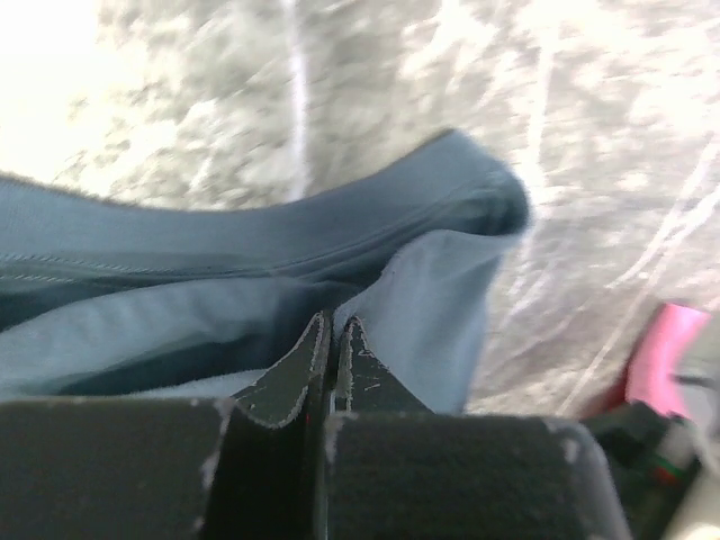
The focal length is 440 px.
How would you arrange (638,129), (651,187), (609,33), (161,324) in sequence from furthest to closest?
(651,187), (638,129), (609,33), (161,324)

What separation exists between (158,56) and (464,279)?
0.507 ft

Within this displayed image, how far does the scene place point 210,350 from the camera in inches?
6.96

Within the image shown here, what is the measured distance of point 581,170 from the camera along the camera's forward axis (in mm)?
220

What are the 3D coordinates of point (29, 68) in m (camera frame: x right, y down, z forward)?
(-0.093, -0.058, 0.123)

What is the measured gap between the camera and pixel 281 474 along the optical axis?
0.05 metres

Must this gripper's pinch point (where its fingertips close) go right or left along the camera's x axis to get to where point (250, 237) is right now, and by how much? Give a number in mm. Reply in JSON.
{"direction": "left", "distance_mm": 36}

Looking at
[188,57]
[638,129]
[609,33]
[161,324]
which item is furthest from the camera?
[638,129]

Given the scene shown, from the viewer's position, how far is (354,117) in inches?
6.49

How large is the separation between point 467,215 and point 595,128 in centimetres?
7.9

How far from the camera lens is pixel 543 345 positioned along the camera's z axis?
275mm

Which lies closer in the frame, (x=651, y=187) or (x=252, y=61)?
(x=252, y=61)

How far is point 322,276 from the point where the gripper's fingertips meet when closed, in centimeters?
4.0

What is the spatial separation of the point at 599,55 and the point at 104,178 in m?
0.21

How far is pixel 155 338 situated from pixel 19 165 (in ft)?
0.23

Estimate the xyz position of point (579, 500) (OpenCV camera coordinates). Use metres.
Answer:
(0.015, 0.015, 0.029)

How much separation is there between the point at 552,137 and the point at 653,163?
0.257 feet

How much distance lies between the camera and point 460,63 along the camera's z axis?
0.561ft

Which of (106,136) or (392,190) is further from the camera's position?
(392,190)

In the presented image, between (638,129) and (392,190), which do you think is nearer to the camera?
(392,190)

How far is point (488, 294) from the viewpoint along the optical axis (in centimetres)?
23.0

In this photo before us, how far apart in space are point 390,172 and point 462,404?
0.14 m

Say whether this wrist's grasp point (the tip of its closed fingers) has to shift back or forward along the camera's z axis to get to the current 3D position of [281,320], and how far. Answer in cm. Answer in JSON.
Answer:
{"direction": "forward", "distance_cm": 3.2}

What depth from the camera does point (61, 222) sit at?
0.14 m

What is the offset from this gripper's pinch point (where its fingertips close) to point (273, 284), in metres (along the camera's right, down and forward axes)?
(-0.028, -0.013, 0.028)

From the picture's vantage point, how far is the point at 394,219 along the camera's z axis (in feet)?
0.62

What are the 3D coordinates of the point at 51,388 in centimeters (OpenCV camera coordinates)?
(-11.2, 4.2, 15.9)
